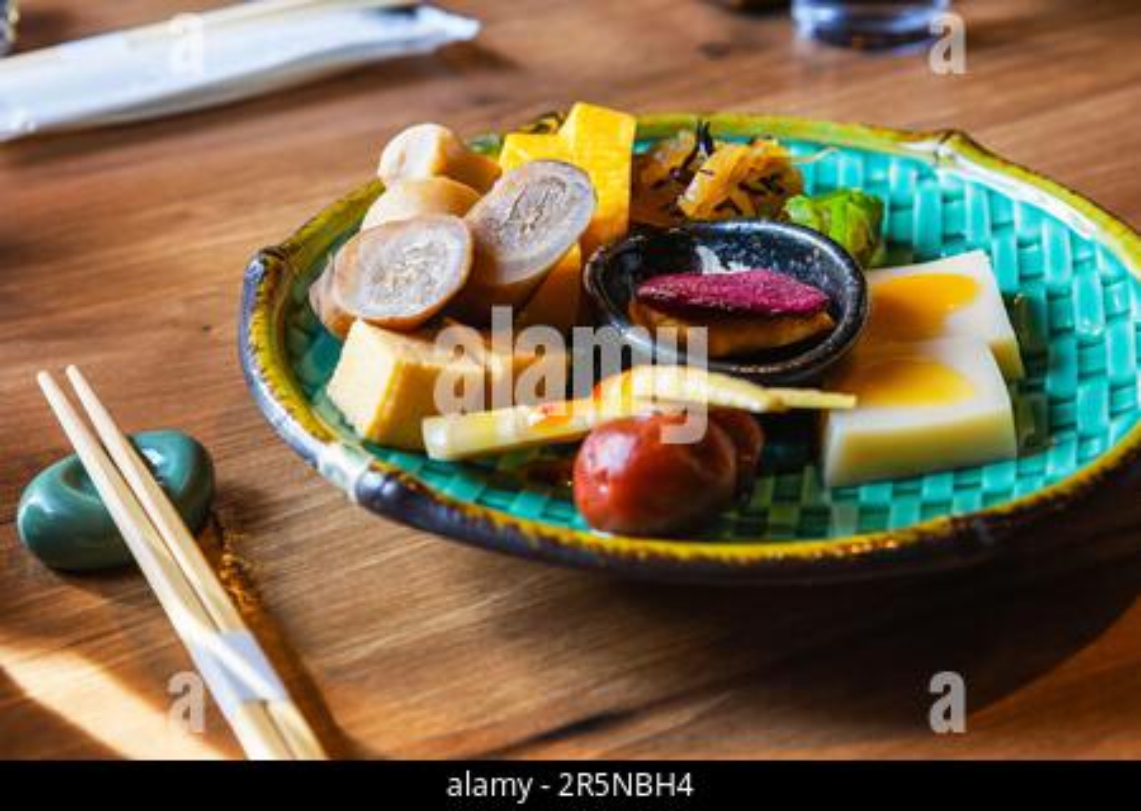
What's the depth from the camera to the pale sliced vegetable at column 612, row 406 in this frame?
The pale sliced vegetable at column 612, row 406 sits about 47.6 cm away.
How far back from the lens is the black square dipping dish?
It's roughly 52.6 cm from the lens.
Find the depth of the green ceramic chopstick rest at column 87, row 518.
Roughly 47.9 cm.
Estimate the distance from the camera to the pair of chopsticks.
It's 45.9 cm away.
